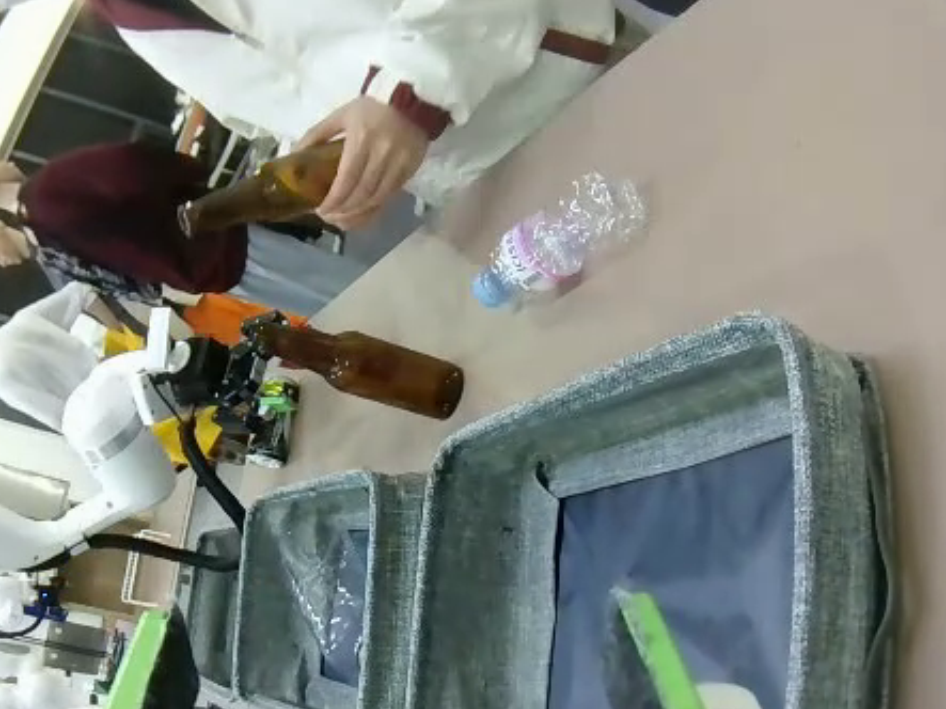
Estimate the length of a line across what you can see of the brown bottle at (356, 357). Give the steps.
Real span: about 5.4 cm
Endpoints: (345, 392), (365, 333)
Apparent span = sqrt((365 - 345)^2 + (392 - 333)^2) = 62 px
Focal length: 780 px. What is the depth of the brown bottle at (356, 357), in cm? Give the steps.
Distance from the camera = focal length * real span / apparent span = 780 * 5.4 / 62 = 67.9 cm
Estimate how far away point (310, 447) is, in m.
1.033
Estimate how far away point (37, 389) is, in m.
2.556
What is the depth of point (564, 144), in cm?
63.3
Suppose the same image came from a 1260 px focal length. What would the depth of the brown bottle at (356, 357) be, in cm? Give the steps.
Distance from the camera = focal length * real span / apparent span = 1260 * 5.4 / 62 = 109.7 cm
